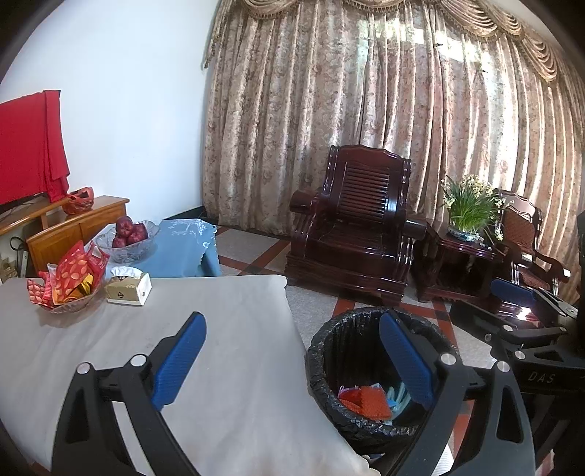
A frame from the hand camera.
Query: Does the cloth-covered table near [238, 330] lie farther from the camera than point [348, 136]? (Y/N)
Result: N
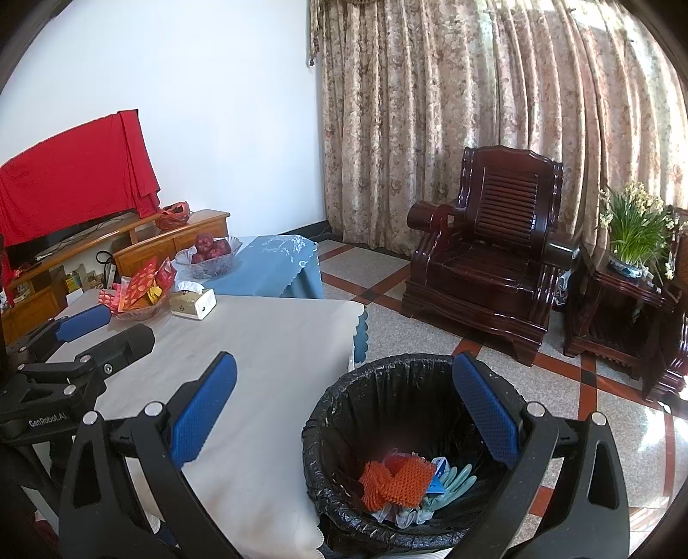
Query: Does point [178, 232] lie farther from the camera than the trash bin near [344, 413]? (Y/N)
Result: Y
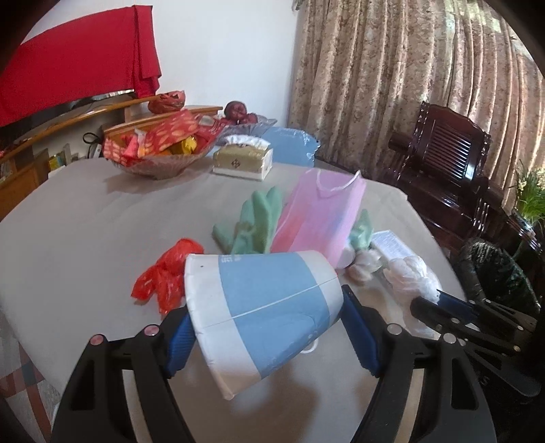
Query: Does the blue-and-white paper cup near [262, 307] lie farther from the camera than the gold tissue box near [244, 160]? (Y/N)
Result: N
